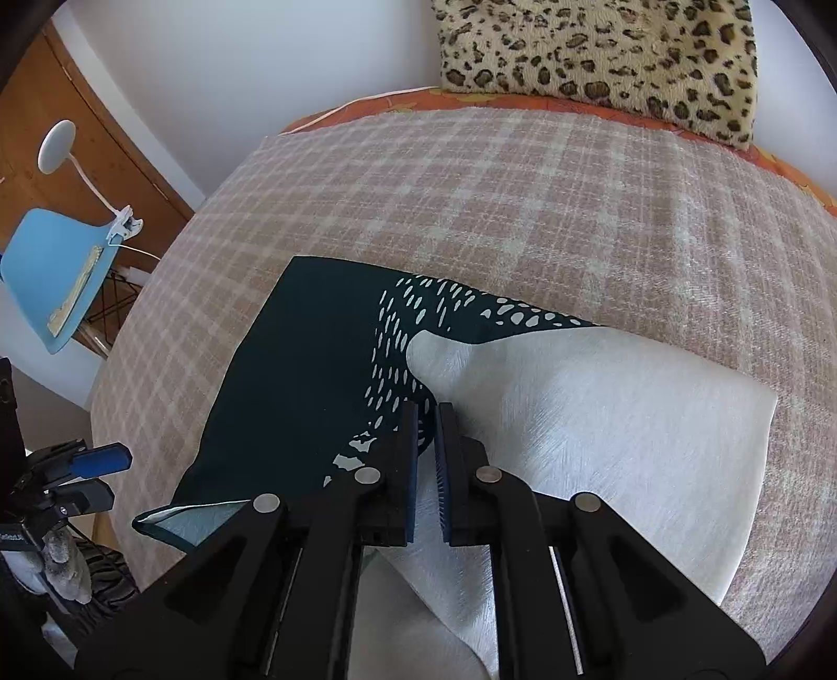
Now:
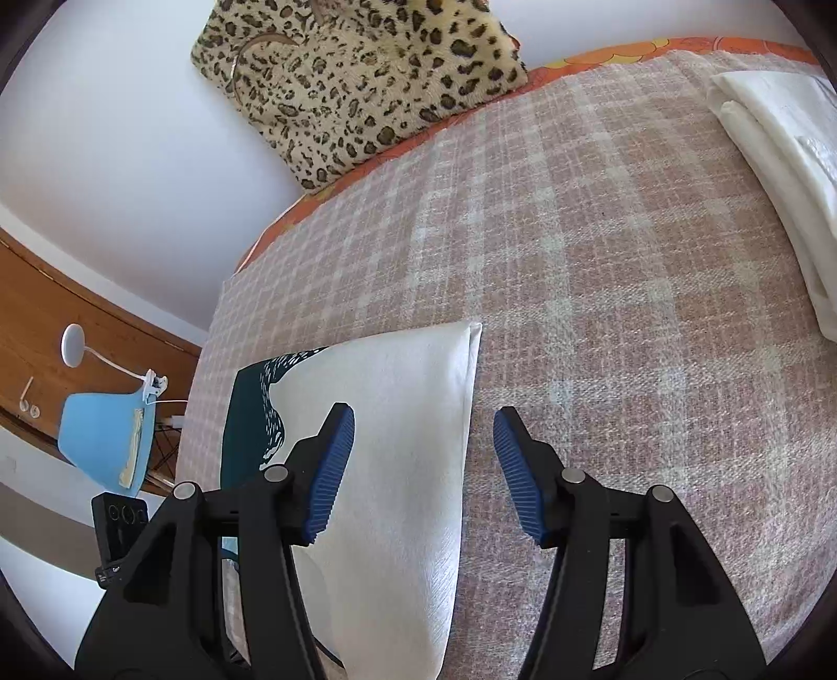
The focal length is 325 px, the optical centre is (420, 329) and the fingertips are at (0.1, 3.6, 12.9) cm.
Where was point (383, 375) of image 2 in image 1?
[699, 415]
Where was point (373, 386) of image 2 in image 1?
[685, 425]
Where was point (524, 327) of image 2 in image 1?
[780, 409]
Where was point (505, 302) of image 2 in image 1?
[768, 375]
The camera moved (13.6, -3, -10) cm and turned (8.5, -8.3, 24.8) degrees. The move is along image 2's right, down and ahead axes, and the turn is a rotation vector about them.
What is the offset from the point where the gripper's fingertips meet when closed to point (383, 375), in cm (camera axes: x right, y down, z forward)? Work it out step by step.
In image 1: (699, 415)
Lens distortion: too large to triangulate
Estimated depth ≈ 16.1 cm
Right of the camera = (x - centre x) * depth / focal length = (383 - 420) * 16.1 / 325 = -1.8 cm
Down from the camera = (y - centre y) * depth / focal length = (375 - 329) * 16.1 / 325 = 2.3 cm
From the fingertips = (right, down, depth) - fingertips = (-1.8, 2.3, 16.1) - (0.1, 3.6, 12.9) = (-1.9, -1.3, 3.2) cm
If I closed now, would that point be between the fingertips? no
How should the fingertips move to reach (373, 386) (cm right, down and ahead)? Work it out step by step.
In image 1: (685, 425)
Lens distortion: too large to triangulate
Estimated depth ≈ 16.2 cm
Right of the camera = (x - centre x) * depth / focal length = (373 - 420) * 16.2 / 325 = -2.3 cm
Down from the camera = (y - centre y) * depth / focal length = (386 - 329) * 16.2 / 325 = 2.8 cm
From the fingertips = (right, down, depth) - fingertips = (-2.3, 2.8, 16.2) - (0.1, 3.6, 12.9) = (-2.4, -0.8, 3.3) cm
If I closed now, would that point be between the fingertips? no
